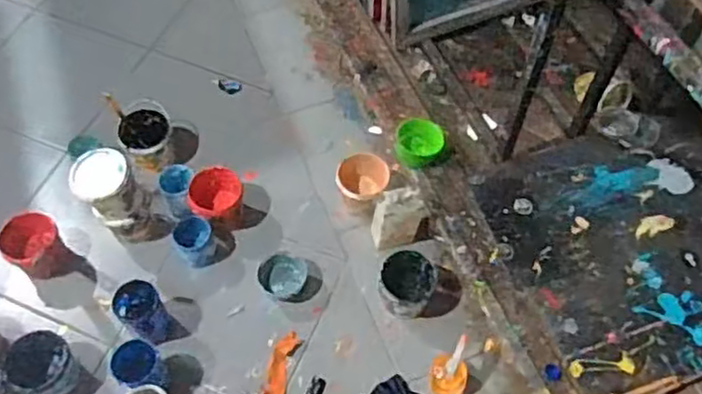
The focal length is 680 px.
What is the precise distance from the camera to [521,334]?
143.6cm

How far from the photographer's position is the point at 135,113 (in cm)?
166.2

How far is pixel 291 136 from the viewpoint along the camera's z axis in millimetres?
1855

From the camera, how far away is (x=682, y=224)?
5.094ft

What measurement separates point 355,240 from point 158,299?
479 mm

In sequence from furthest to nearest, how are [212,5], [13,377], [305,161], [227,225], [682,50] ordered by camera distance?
[212,5]
[305,161]
[227,225]
[13,377]
[682,50]

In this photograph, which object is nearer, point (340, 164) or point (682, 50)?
point (682, 50)

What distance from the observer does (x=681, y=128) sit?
5.614 feet

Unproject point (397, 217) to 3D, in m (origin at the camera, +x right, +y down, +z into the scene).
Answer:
(0.103, 0.046, 1.503)

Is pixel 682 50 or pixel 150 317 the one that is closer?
pixel 682 50

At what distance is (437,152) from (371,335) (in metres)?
0.461

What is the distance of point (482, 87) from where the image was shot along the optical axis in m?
1.812

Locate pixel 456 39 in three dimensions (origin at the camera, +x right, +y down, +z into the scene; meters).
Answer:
(0.299, -0.448, 1.931)

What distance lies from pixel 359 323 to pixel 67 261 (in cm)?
69.1

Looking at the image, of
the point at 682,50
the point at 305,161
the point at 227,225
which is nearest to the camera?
the point at 682,50

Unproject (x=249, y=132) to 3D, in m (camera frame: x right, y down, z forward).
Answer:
(-0.283, -0.179, 1.893)

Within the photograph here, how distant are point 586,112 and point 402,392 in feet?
2.641

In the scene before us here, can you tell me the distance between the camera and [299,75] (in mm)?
1993

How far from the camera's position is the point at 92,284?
5.213ft

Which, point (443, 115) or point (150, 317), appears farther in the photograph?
point (443, 115)

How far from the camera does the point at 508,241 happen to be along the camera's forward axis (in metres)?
1.557

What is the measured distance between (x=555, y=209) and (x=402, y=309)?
428mm

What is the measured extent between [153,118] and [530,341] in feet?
3.410
